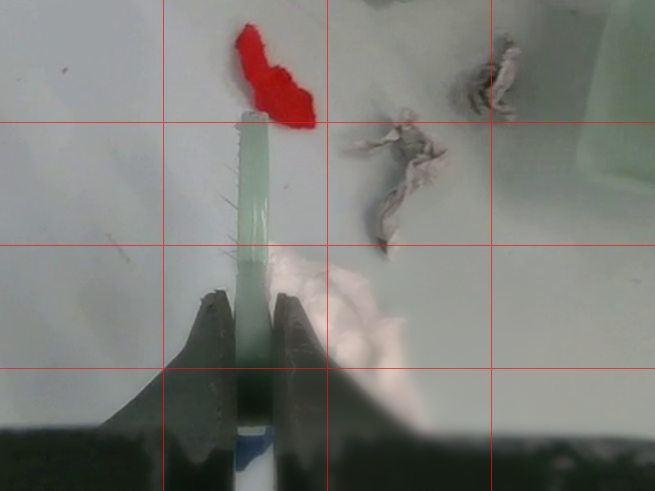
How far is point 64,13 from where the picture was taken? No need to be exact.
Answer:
Roughly 437 millimeters from the viewpoint.
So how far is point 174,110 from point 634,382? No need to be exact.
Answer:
That's roughly 340 millimeters.
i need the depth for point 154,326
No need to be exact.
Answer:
I'd say 421 millimeters.
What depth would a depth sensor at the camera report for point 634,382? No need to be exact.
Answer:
That's 407 millimeters.
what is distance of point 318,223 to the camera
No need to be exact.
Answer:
Close to 421 millimeters.
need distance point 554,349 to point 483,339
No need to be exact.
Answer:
Around 42 millimeters.
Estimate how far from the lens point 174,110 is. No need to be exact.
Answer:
Point 174,110 sits about 429 millimeters away.
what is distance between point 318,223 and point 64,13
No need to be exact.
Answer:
~238 millimeters
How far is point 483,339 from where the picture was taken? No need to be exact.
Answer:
Depth: 412 millimeters.
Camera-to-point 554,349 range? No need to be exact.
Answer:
It's about 410 millimeters away.
